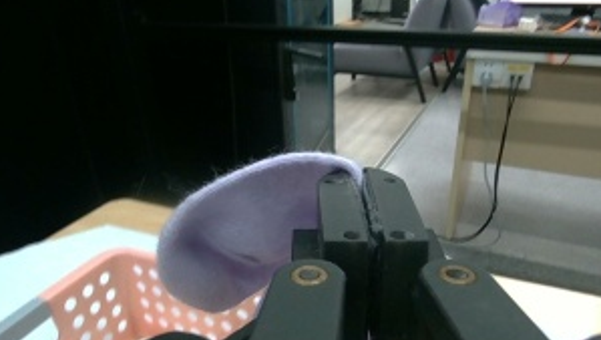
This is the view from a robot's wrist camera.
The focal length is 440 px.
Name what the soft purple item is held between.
The black gripper's jaws.
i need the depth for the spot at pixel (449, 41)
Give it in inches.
The spot at pixel (449, 41) sits about 40 inches away.
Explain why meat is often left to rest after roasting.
Resting helps the meat keep more of its juices when it is sliced.
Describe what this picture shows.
A black robotic gripper pinches a soft lavender piece of fabric near a pink basket with round holes, with a desk and chairs in the background.
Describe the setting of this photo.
It looks like an indoor office or lab with desks and chairs.
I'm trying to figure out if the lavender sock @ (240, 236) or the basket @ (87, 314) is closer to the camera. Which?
The lavender sock is nearer.
